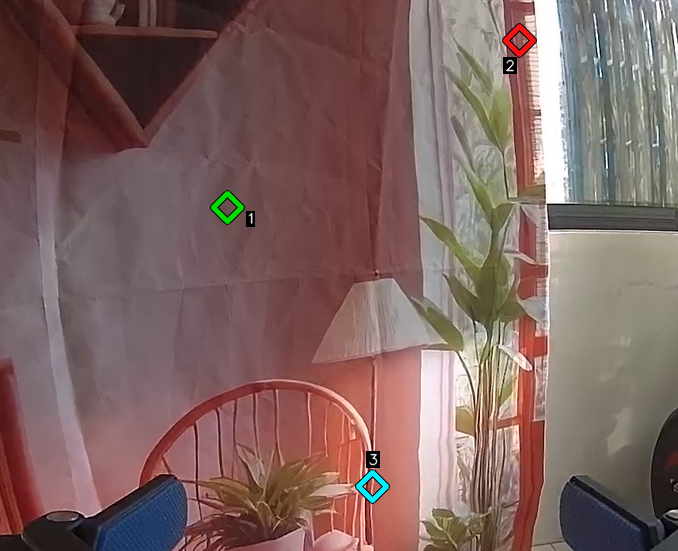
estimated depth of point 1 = 76.9 cm
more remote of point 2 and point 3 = point 2
